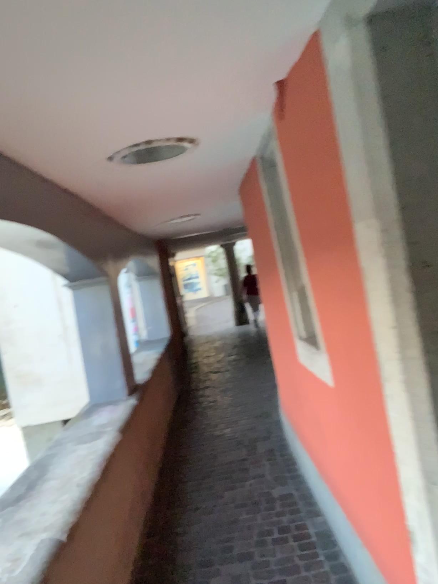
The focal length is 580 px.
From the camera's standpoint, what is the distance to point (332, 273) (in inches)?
77.4

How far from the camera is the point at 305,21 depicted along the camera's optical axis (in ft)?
4.80

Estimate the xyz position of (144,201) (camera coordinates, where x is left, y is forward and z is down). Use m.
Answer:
(0.52, 4.06, -0.64)

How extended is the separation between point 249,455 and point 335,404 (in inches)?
79.3

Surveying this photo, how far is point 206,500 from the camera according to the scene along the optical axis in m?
3.46

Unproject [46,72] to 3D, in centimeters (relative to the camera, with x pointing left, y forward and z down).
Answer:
(43, 145, -55)

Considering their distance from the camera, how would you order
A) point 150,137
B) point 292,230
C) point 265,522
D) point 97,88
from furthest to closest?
point 265,522 → point 292,230 → point 150,137 → point 97,88

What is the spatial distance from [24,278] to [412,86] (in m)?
2.77

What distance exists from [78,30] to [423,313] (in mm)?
1005

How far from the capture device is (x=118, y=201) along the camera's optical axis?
3903 millimetres

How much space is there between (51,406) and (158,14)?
3.15 metres

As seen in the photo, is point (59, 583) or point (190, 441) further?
point (190, 441)

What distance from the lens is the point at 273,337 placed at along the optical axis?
3.51 metres

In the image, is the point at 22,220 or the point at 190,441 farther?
the point at 190,441

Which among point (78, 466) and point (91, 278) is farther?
point (91, 278)

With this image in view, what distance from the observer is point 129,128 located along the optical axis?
6.88 feet

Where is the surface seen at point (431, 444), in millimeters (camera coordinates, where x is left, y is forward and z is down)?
(-516, 1399, 371)

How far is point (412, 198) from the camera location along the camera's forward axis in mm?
1335

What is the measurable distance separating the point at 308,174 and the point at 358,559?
1441 millimetres

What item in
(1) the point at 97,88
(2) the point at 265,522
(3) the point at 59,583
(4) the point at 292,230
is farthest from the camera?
(2) the point at 265,522

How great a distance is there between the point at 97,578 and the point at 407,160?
75.2 inches

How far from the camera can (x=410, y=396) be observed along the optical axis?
4.61 ft

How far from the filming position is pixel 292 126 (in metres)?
1.86
